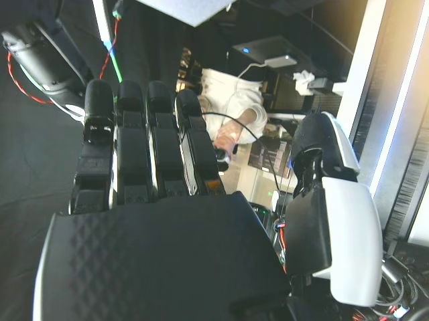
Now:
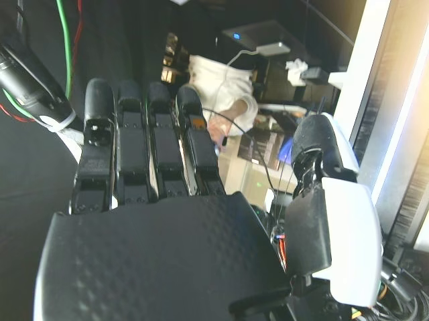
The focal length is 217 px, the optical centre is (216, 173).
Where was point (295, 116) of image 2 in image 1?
hidden
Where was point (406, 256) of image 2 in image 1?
[399, 248]
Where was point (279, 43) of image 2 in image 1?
[286, 56]
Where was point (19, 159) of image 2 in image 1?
[48, 162]
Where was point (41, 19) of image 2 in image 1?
[73, 38]
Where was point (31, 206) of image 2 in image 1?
[56, 205]
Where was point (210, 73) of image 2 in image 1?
[221, 84]
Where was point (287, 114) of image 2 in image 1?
[296, 122]
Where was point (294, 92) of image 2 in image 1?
[303, 102]
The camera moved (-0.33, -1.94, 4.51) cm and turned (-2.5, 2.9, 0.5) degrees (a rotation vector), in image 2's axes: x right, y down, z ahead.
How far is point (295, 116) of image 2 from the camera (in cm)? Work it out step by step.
Match in image 1: hidden, so can't triangulate
Depth by eye ≈ 145.8 cm
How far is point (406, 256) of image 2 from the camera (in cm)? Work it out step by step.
Match in image 1: (399, 248)
Lens distortion: too large to triangulate
Depth by eye ≈ 29.6 cm
